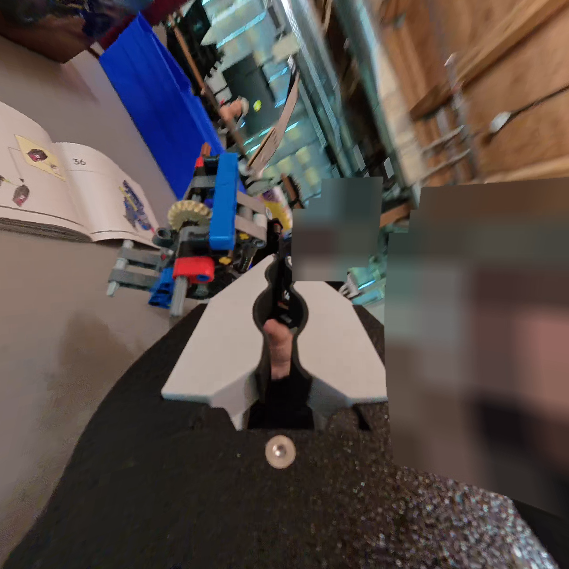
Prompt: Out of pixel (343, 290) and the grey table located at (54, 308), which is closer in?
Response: the grey table located at (54, 308)

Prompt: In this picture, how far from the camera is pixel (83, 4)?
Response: It's 0.243 m away.

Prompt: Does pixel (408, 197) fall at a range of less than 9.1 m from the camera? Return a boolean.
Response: true

